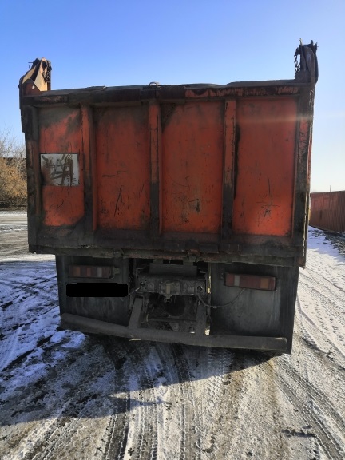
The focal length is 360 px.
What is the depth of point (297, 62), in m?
2.86
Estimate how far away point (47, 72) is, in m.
3.24
